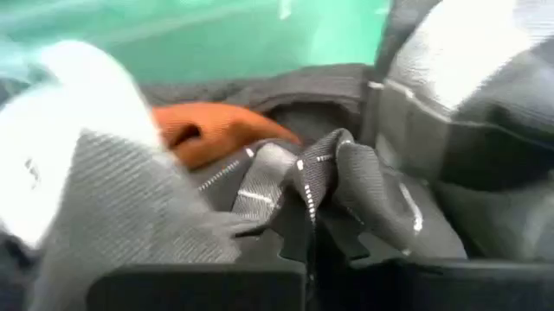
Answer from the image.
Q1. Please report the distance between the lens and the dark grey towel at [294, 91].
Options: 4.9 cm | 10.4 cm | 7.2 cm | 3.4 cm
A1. 10.4 cm

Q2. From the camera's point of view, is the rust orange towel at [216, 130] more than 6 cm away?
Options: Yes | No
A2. Yes

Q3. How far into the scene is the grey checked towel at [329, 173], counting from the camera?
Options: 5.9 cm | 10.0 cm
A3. 10.0 cm

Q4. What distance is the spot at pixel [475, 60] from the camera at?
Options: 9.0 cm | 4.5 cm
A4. 9.0 cm

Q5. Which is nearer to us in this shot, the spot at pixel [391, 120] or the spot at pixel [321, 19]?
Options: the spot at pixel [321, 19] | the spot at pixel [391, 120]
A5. the spot at pixel [391, 120]

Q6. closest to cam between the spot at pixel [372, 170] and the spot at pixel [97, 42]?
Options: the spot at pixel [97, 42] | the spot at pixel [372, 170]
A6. the spot at pixel [372, 170]

